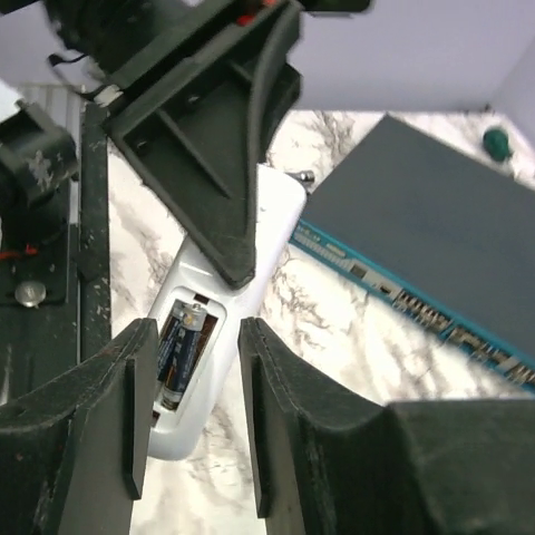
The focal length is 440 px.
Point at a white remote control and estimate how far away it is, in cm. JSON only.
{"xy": [197, 312], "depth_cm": 18.9}
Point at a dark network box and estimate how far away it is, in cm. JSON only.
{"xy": [465, 250], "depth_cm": 51.2}
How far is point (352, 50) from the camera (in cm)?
69.4
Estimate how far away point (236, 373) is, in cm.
43.0
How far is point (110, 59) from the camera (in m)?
0.212
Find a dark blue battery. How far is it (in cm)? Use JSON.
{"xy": [187, 337], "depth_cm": 18.8}
